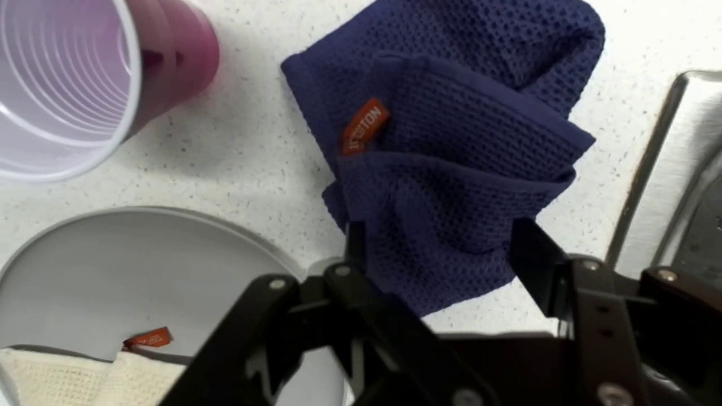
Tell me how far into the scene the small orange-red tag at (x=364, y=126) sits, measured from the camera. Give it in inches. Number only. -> 8.0
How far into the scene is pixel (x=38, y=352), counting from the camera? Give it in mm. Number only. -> 313
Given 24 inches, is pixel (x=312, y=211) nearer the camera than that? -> Yes
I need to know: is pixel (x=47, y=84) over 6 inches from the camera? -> Yes
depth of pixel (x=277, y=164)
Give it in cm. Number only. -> 26.5
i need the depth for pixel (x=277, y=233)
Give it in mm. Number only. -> 281
